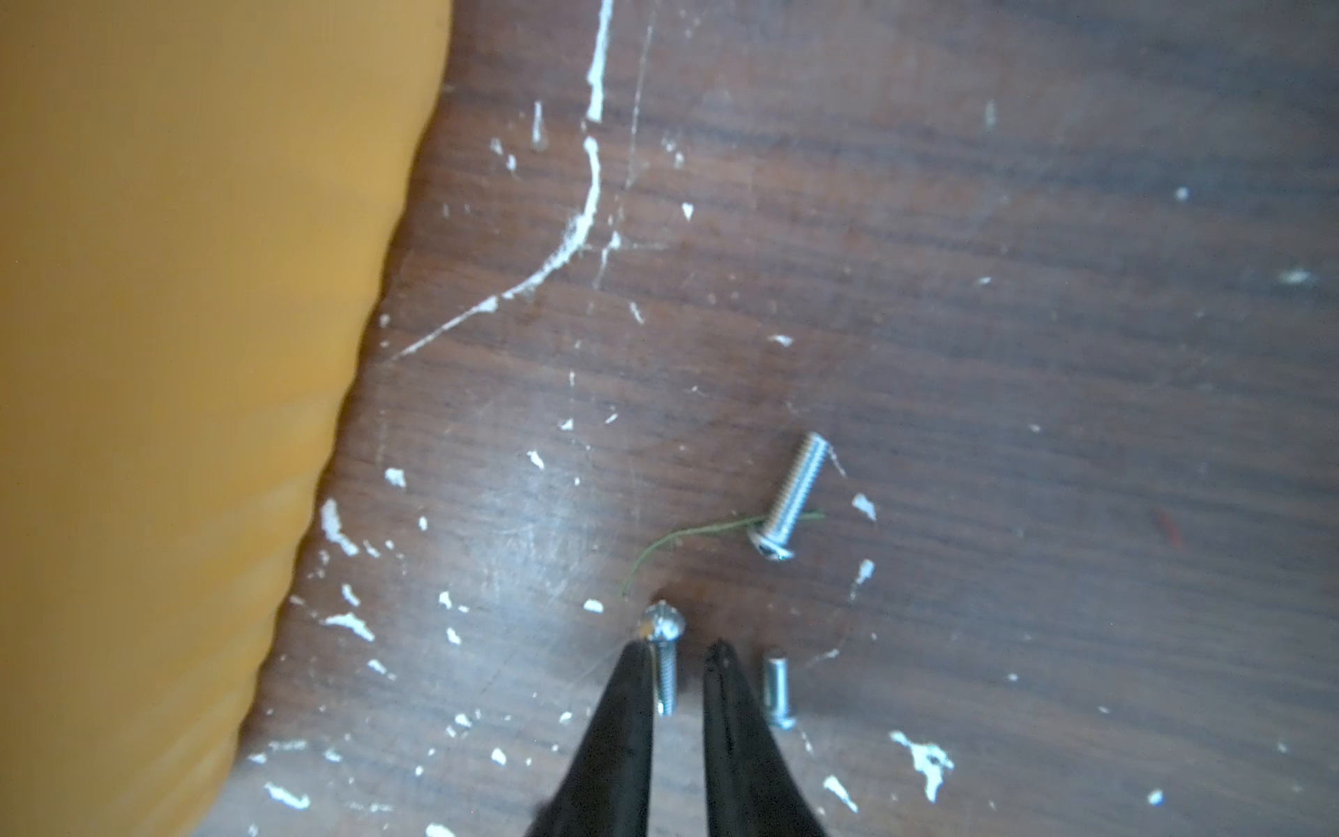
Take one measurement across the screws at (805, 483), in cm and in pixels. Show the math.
Physical size ≈ 2.3 cm
Opposite edges: (764, 554), (829, 444)
Size in the image = √((829 − 764)² + (554 − 444)²) = 128 px
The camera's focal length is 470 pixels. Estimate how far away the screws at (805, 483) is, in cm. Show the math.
Depth = focal length × physical size / size in the image = 470 × 2.3 / 128 = 8.4 cm
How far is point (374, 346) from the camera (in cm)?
9.3
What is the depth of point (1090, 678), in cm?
9.6
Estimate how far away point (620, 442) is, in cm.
9.4
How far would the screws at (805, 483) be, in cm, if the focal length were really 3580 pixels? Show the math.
Depth = focal length × physical size / size in the image = 3580 × 2.3 / 128 = 64.3 cm
